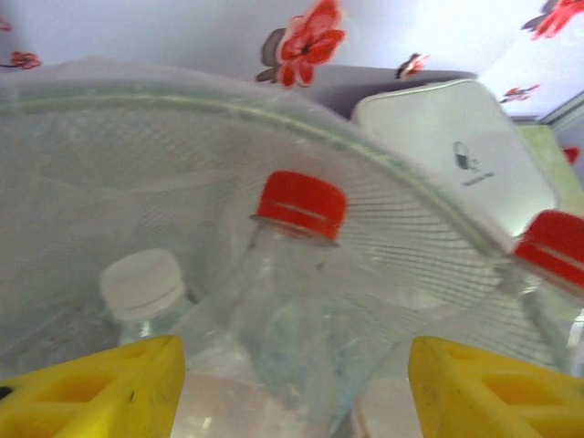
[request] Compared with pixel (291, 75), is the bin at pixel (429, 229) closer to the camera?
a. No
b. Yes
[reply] b
